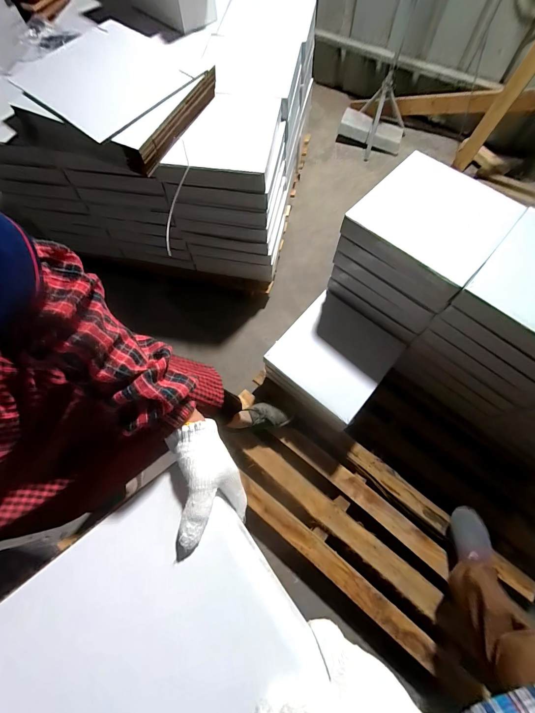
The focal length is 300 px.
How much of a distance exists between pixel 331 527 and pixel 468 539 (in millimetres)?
360

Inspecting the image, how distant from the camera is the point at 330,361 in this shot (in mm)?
909

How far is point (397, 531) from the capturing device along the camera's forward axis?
0.89 meters

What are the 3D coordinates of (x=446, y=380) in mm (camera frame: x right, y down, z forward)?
(543, 74, 905)

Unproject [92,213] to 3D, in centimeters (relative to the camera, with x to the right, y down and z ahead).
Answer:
(-61.5, -50.3, 104.6)

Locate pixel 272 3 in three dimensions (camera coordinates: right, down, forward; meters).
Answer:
(0.019, -1.280, 1.081)

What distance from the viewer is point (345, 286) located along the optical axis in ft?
3.03

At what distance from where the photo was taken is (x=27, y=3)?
5.379 ft

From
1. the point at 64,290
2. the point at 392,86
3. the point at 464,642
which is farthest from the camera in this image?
the point at 392,86

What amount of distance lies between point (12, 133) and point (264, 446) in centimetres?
122.2

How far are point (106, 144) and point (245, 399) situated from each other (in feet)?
2.63

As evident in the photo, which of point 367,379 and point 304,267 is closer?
point 367,379

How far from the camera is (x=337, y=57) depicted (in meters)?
1.41

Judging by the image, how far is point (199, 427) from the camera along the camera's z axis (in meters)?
0.33

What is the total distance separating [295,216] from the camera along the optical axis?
1401mm

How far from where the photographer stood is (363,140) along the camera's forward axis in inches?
57.81

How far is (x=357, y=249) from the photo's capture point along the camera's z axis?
0.77 meters

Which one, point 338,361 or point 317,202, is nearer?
point 338,361

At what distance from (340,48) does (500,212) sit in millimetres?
1271

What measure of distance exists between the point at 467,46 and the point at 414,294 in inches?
52.67

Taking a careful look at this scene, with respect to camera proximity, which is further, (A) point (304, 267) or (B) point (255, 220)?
(A) point (304, 267)

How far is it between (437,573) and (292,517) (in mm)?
433

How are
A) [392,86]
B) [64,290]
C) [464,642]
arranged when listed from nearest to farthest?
[64,290], [464,642], [392,86]
